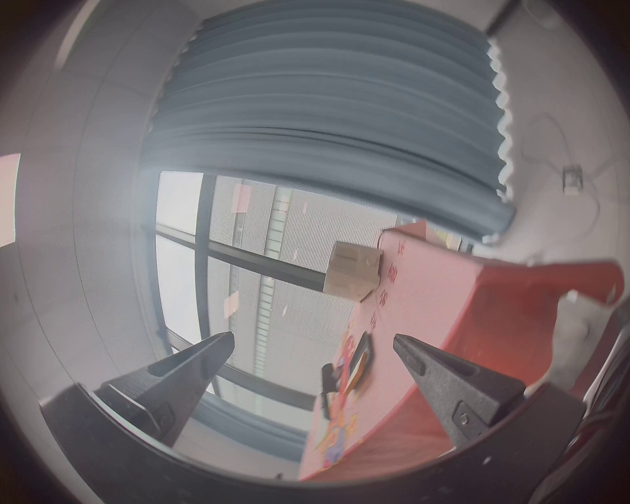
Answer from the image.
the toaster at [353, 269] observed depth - 19.3 inches
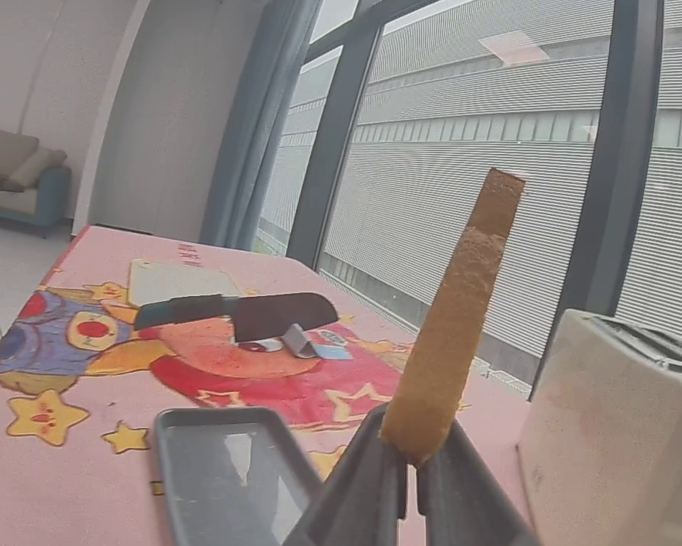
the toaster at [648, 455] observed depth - 5.4 inches
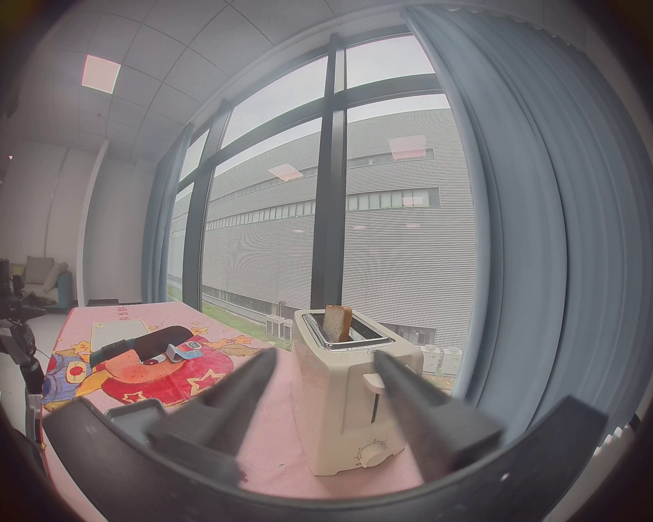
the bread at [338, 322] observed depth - 9.0 inches
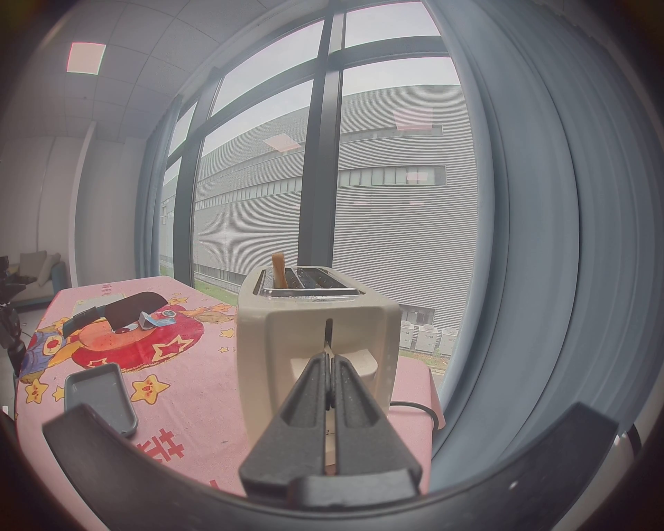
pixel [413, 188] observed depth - 21.8 inches
